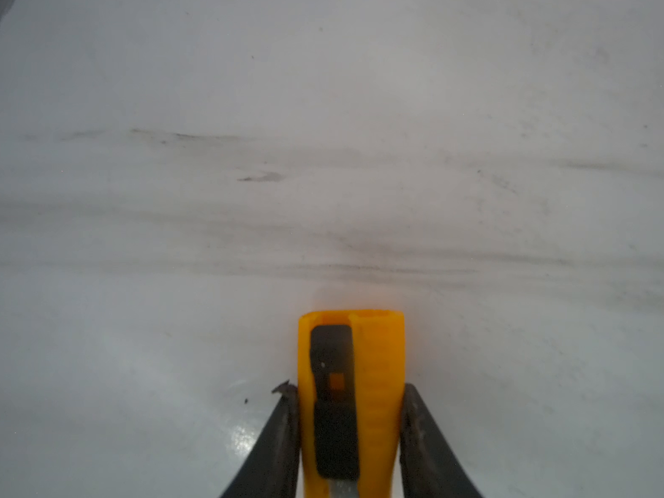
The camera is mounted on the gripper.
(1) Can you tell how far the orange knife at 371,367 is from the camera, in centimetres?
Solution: Approximately 7.9 centimetres
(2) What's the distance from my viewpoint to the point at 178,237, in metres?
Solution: Approximately 0.109 metres
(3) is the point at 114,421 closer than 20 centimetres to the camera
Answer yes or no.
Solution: Yes
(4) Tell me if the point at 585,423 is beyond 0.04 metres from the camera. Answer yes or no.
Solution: Yes
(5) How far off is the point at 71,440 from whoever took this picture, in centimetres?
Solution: Approximately 11.2 centimetres
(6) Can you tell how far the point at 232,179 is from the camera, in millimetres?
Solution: Approximately 107 millimetres
